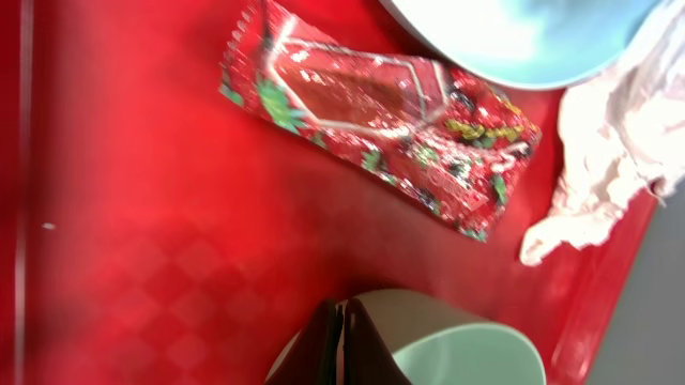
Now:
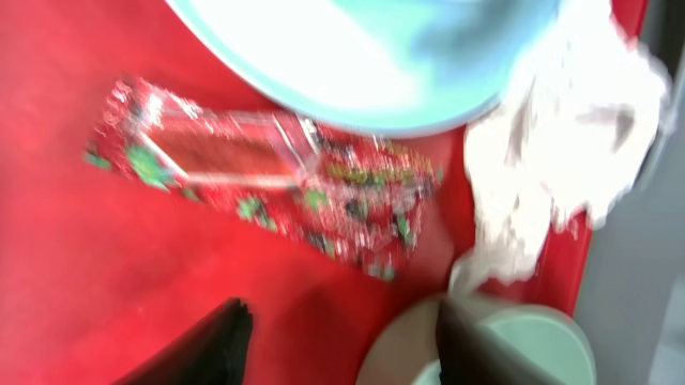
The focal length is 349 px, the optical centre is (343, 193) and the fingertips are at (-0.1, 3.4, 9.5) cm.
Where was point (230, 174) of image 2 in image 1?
[355, 121]
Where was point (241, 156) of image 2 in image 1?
[367, 103]
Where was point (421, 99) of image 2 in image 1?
[533, 55]
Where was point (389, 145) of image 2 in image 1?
[507, 101]
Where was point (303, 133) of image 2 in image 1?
[437, 81]
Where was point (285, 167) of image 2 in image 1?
[406, 118]
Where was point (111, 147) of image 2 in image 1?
[242, 79]
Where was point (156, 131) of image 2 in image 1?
[286, 65]
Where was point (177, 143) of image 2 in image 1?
[305, 83]
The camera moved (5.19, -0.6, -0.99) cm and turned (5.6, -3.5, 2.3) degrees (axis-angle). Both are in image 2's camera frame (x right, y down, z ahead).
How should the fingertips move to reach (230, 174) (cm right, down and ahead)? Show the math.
In image 1: (355, 121)
Lens distortion: small
Corrected for the turn = (355, 121) rotated by (-5.6, 3.5, -2.3) degrees = (374, 155)
Shift in x = 374 - 230 = 144 px
Pixels from centre = 374 - 343 = 31 px
Depth = (focal length · move right - pixels from centre · move ahead) / shift = (349 · 5.19 - 31 · (-0.99)) / 144 = (1811.31 - (-30.69)) / 144 = 1842 / 144 = 12.8 cm
Right of the camera = (x - centre x) · depth / focal length = (230 - 343) · 12.8 / 349 = -4.1 cm
Down from the camera = (y - centre y) · depth / focal length = (174 - 193) · 12.8 / 349 = -0.7 cm
Offset = (right, down, depth) - fingertips = (-4.1, -0.7, 12.8) - (-0.1, 3.4, 9.5) = (-4.0, -4.1, 3.3) cm
Would closing now pinch that exact spot? no
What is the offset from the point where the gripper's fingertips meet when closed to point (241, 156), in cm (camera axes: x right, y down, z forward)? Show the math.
In image 1: (367, 103)
Lens distortion: small
Corrected for the turn = (367, 103) rotated by (-5.6, 3.5, -2.3) degrees = (385, 137)
Shift in x = 385 - 241 = 144 px
Pixels from centre = 385 - 343 = 42 px
Depth = (focal length · move right - pixels from centre · move ahead) / shift = (349 · 5.19 - 42 · (-0.99)) / 144 = (1811.31 - (-41.58)) / 144 = 1852.89 / 144 = 12.9 cm
Right of the camera = (x - centre x) · depth / focal length = (241 - 343) · 12.9 / 349 = -3.8 cm
Down from the camera = (y - centre y) · depth / focal length = (156 - 193) · 12.9 / 349 = -1.4 cm
Offset = (right, down, depth) - fingertips = (-3.8, -1.4, 12.9) - (-0.1, 3.4, 9.5) = (-3.7, -4.8, 3.4) cm
Would closing now pinch that exact spot? no
